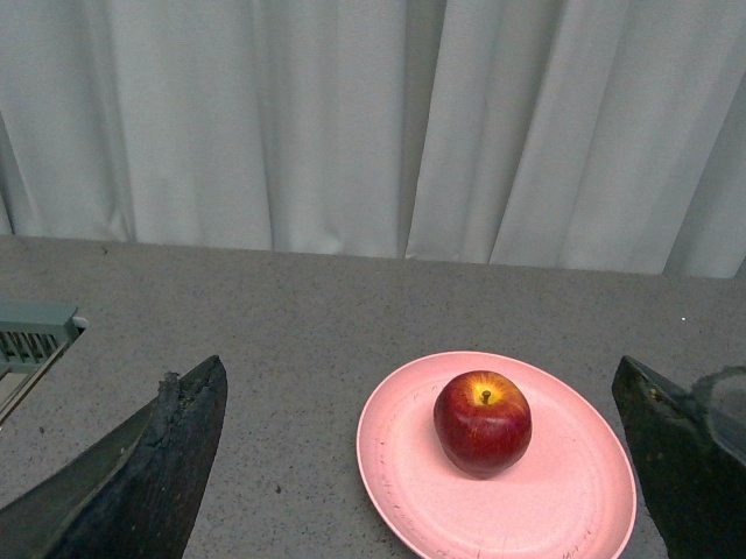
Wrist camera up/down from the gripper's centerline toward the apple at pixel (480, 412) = Down.
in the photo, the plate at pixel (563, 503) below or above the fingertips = Below.
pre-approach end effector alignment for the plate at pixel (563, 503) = Right by 14.4 cm, down by 27.1 cm.
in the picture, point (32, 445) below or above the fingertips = Below.
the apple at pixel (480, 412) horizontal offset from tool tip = Right by 7.4 cm.
